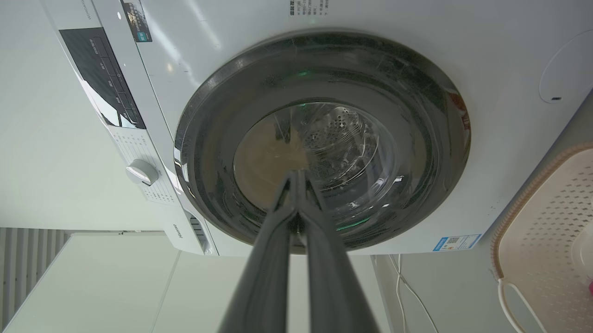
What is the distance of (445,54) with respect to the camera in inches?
12.28

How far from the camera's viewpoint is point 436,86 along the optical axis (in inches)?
12.08

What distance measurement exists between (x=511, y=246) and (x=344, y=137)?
0.37 metres

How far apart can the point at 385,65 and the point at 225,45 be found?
0.21 meters

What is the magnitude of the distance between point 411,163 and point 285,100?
0.24m

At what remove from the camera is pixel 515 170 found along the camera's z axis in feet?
1.47

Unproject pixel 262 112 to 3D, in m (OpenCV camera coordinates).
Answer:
(-0.045, -0.074, 0.323)

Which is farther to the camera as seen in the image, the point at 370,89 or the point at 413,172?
the point at 413,172

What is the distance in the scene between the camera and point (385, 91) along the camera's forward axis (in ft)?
1.00

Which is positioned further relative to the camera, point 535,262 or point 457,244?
point 457,244

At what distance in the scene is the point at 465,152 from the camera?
38.1cm

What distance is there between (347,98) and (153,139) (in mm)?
358

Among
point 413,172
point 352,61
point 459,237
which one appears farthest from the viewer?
point 459,237

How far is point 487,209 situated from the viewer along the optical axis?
51.8 cm

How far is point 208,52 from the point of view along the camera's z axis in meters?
0.30

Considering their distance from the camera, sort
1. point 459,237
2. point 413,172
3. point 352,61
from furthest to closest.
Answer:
point 459,237 → point 413,172 → point 352,61

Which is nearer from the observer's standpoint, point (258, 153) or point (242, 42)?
point (242, 42)

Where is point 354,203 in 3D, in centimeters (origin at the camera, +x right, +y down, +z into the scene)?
(13.4, 8.8, 50.6)

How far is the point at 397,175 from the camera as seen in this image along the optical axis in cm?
41.9

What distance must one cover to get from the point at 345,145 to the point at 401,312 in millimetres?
1107

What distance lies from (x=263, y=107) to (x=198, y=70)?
108mm

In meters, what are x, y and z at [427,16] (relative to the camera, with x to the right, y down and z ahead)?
(0.170, -0.189, 0.284)

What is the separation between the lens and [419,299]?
0.94 meters
